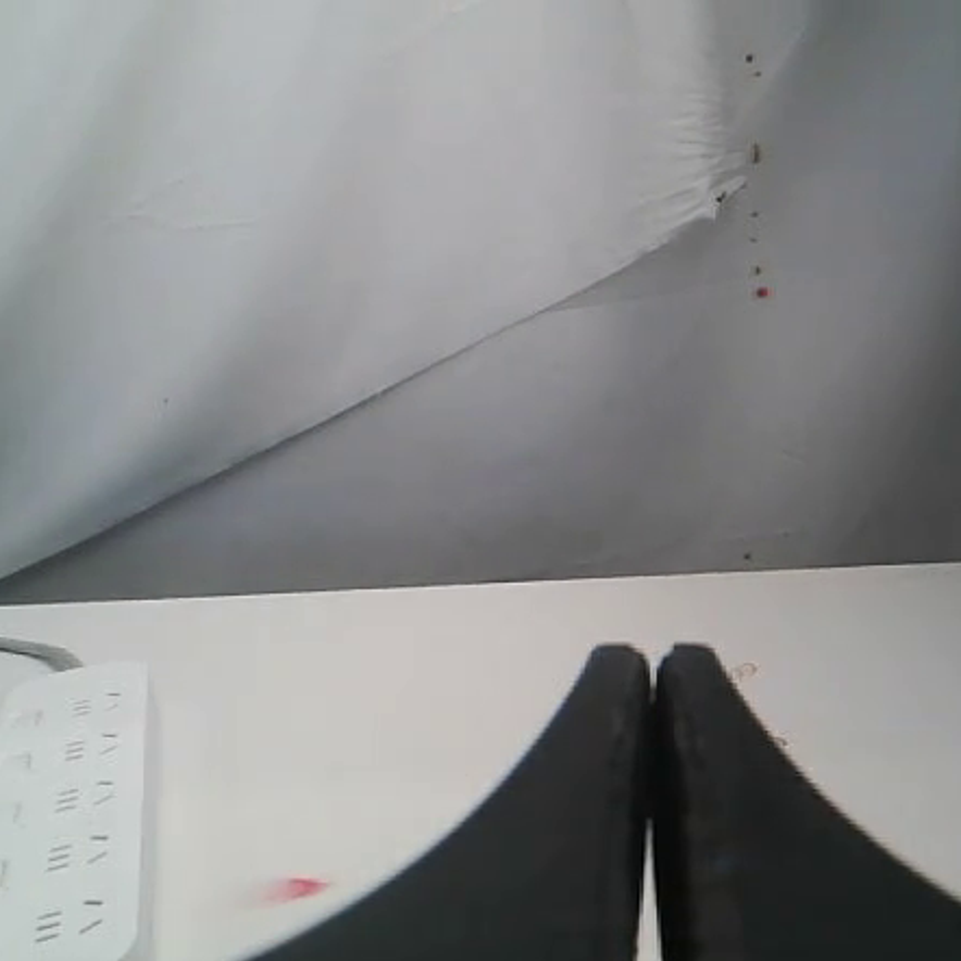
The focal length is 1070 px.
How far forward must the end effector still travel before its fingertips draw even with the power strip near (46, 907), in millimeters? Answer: 227 millimeters.
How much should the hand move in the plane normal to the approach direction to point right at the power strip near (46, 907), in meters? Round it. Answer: Left 0.22 meters, down 0.22 meters.
